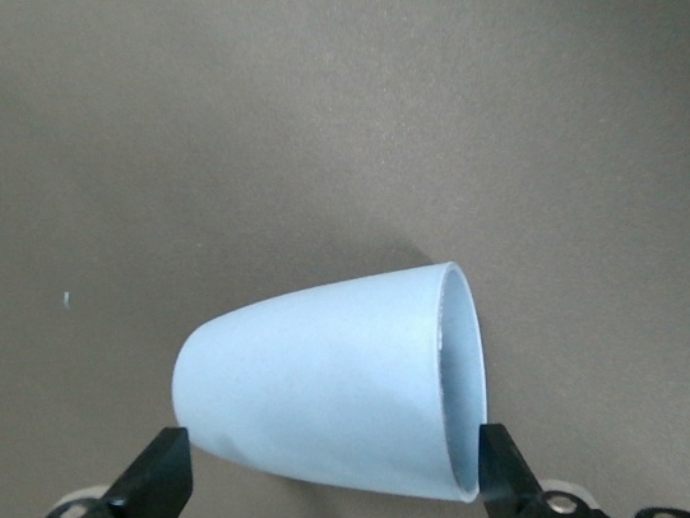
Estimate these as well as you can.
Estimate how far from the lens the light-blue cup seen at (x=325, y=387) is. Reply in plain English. The light-blue cup seen at (x=325, y=387) lies at roughly 14.9 cm from the camera.
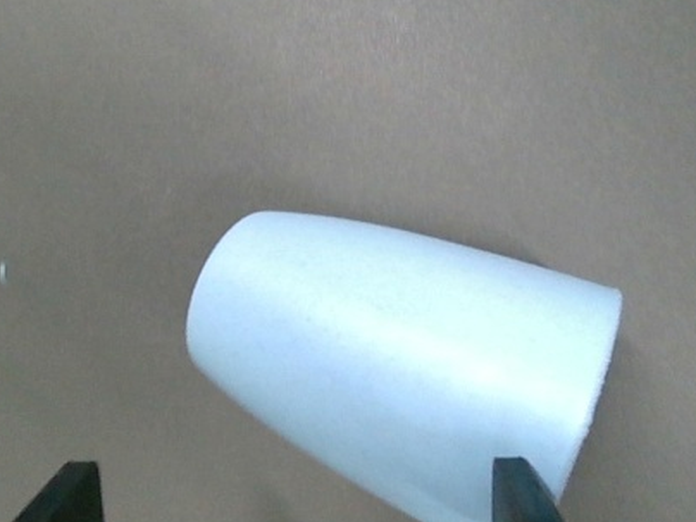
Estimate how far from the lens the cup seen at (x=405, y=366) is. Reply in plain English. The cup seen at (x=405, y=366) lies at roughly 16.4 cm from the camera.
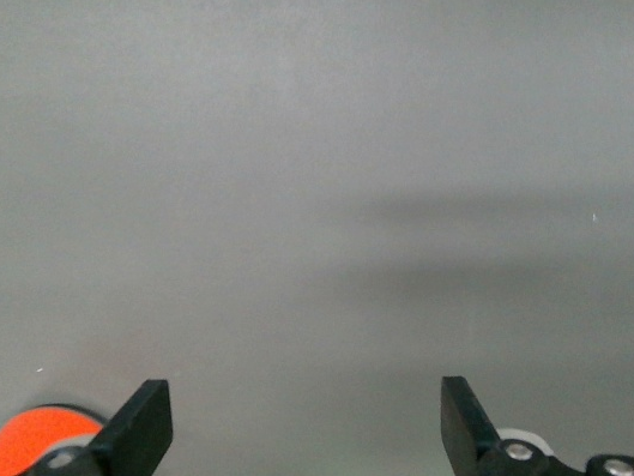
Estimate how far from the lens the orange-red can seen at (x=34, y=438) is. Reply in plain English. The orange-red can seen at (x=34, y=438) lies at roughly 57.8 cm from the camera.
